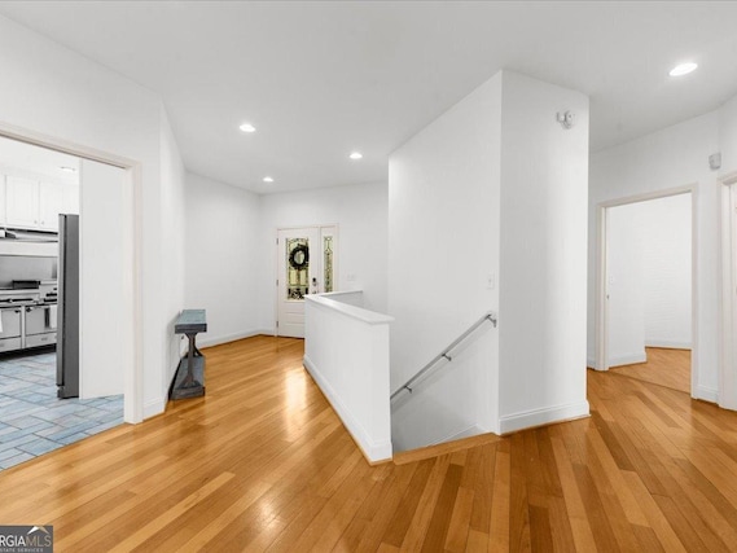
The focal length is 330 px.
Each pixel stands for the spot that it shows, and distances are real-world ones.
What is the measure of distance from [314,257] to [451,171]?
13.3ft

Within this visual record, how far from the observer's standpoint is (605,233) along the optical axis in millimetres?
4204

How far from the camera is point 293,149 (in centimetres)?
458

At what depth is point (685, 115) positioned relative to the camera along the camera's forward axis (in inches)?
130

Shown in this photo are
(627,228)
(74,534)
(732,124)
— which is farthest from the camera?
(627,228)

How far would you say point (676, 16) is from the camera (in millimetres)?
1993

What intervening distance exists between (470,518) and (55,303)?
22.4ft

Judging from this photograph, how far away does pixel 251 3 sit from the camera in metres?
2.03

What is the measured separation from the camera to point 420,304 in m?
3.88

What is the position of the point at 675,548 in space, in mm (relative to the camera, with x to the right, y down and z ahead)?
(1435, 1270, 1492)

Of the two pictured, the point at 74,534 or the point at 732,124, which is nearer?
the point at 74,534

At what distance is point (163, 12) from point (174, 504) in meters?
2.92

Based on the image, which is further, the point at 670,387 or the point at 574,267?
the point at 670,387

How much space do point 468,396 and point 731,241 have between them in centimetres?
290

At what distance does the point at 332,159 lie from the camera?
5.02 metres

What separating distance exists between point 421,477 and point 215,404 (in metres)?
2.23

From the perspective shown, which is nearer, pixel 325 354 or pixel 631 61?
pixel 631 61

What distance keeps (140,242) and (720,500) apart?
443 centimetres

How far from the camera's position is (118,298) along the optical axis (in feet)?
12.1

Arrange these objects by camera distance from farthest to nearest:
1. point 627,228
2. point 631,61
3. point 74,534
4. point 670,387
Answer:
point 627,228
point 670,387
point 631,61
point 74,534

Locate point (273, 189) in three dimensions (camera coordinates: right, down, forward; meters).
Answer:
(-1.89, -1.75, 6.87)

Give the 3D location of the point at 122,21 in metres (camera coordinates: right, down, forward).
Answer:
(-1.58, -1.65, 2.24)

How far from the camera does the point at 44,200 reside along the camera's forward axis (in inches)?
229
